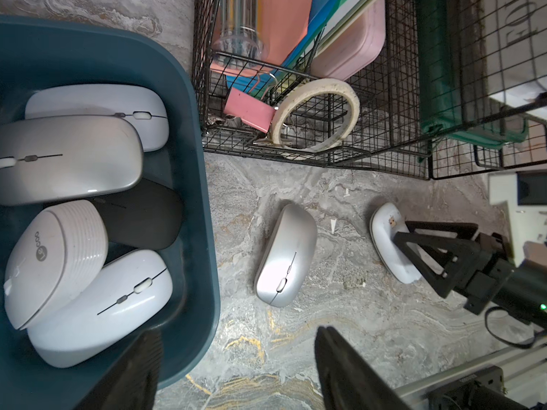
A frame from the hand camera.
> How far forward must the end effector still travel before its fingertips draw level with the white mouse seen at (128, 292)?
About 86 mm.
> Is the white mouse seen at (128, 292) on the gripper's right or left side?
Left.
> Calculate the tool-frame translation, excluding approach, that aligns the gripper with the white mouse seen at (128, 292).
92 mm to the left and 69 mm down.
